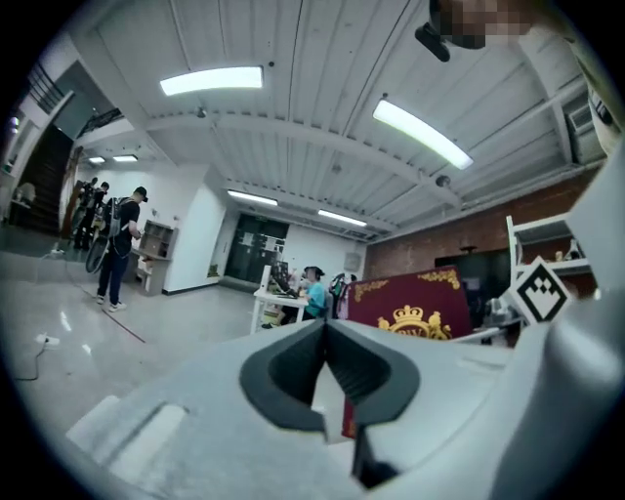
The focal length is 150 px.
[request] Is the spot at pixel 339,184 less than 130 cm away from where the picture was taken? True or false?
[reply] false
[request] The spot at pixel 350,200: more than 140 cm from the lens or not? True or false?
[reply] true
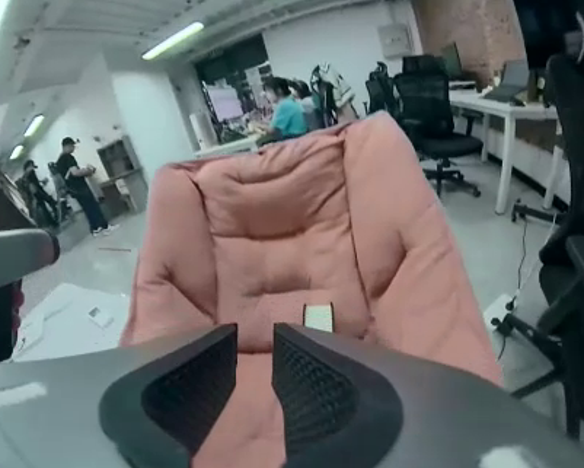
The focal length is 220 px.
[request] Is the spot at pixel 375,252 less than 30 cm away from where the picture was taken? True or false?
[reply] false
[request] The spot at pixel 433,267: more than 60 cm from the lens or not? True or false?
[reply] false
